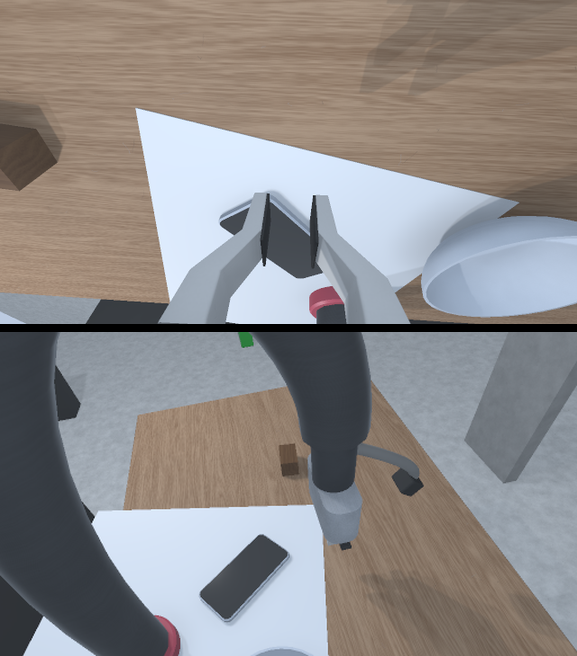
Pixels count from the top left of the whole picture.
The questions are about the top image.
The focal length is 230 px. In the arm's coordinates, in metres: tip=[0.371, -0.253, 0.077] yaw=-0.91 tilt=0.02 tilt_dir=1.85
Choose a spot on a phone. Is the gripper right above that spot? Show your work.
Phone: at (281, 237)
Spot straight below the gripper: (295, 133)
Error right in the picture ≈ -0.009 m
Error up in the picture ≈ -0.124 m
Picture right, in the arm's axes = (cos(yaw), sin(yaw)) = (cos(-0.91), sin(-0.91)) = (0.614, -0.790)
Picture up, in the arm's axes = (-sin(yaw), cos(yaw)) = (0.790, 0.614)
Move = error right · picture right + error up · picture up = -0.009 · (0.614, -0.790) + (-0.124) · (0.790, 0.614) = (-0.103, -0.069) m
New position = tip + move = (0.371, -0.253) + (-0.103, -0.069) = (0.268, -0.322) m
Distance to move = √((-0.103)² + (-0.069)²) = 0.124 m
Lined up (within 0.02 m)? 0.124 ≥ 0.02, so no
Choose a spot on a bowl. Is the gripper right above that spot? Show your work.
Bowl: at (504, 269)
Spot straight below the gripper: (295, 133)
Error right in the picture ≈ 0.238 m
Error up in the picture ≈ -0.156 m
Picture right, in the arm's axes = (cos(yaw), sin(yaw)) = (cos(-0.91), sin(-0.91)) = (0.614, -0.790)
Picture up, in the arm's axes = (-sin(yaw), cos(yaw)) = (0.790, 0.614)
Move = error right · picture right + error up · picture up = 0.238 · (0.614, -0.790) + (-0.156) · (0.790, 0.614) = (0.023, -0.284) m
New position = tip + move = (0.371, -0.253) + (0.023, -0.284) = (0.394, -0.537) m
Distance to move = √(0.023² + (-0.284)²) = 0.285 m
Lined up (within 0.02 m)? 0.285 ≥ 0.02, so no
